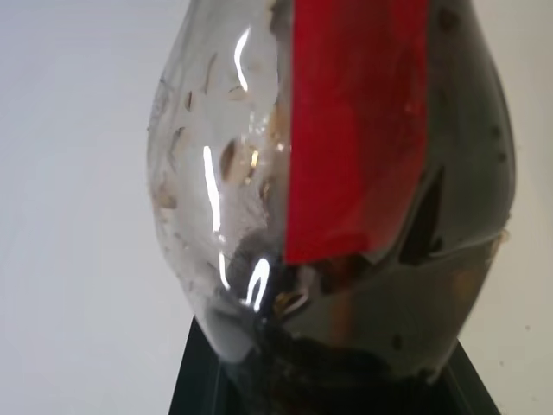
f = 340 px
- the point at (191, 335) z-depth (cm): 7
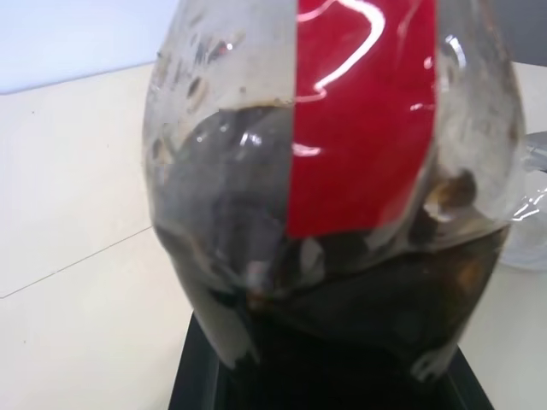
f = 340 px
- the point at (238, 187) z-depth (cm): 14
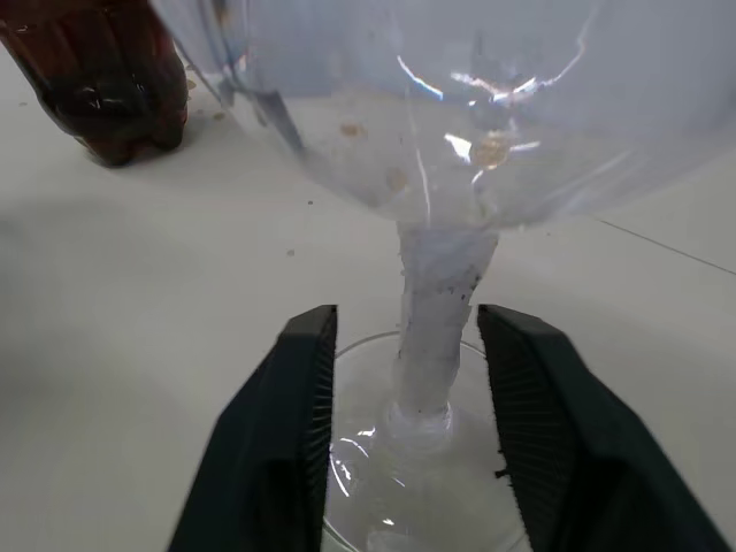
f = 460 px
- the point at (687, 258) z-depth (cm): 21
